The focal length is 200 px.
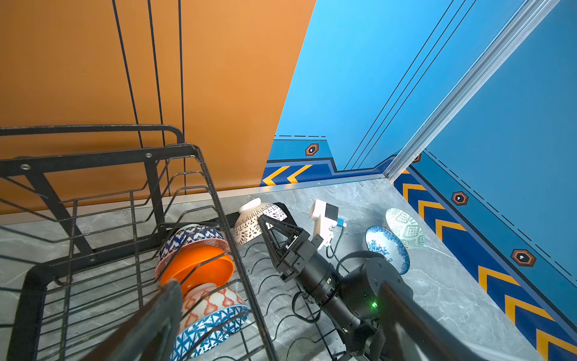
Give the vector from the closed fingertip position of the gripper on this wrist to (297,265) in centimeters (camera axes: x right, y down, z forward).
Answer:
(2.3, 6.5, 18.9)

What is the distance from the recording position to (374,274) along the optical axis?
0.246m

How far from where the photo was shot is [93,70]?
0.931ft

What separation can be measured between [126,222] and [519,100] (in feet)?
3.317

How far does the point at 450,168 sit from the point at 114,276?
3.126 feet

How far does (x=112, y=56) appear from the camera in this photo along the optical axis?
281 mm

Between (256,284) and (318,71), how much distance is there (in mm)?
420

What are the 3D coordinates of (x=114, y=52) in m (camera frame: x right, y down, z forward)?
(-0.231, -0.162, 0.280)

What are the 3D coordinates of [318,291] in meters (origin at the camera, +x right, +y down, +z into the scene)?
(0.055, 0.156, 0.295)

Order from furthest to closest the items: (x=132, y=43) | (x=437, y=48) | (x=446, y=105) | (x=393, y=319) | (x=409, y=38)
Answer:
(x=446, y=105), (x=437, y=48), (x=409, y=38), (x=132, y=43), (x=393, y=319)

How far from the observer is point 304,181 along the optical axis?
68.9 cm

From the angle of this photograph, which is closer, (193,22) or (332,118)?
(193,22)

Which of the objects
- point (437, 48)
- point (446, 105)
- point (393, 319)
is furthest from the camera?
point (446, 105)

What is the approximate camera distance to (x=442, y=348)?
62mm

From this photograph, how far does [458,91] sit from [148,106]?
0.851 meters

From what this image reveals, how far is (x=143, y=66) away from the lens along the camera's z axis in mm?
303

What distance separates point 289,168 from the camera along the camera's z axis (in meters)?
0.610

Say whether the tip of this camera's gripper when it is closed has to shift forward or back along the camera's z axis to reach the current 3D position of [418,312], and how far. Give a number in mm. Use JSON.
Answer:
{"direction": "back", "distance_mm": 20}

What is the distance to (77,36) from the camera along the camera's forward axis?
25.5 cm

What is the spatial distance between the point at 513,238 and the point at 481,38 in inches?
20.67

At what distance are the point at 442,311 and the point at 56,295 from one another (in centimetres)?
77.1

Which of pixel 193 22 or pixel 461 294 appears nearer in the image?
pixel 193 22

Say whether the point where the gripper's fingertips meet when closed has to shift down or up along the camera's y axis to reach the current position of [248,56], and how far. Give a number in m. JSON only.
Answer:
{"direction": "up", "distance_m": 0.247}

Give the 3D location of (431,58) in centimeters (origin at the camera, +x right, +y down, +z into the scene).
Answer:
(38.9, -28.6, 52.1)

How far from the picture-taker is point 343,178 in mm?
743

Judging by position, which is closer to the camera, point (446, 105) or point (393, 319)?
point (393, 319)

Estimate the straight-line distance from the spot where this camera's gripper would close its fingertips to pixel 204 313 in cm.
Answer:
21.1
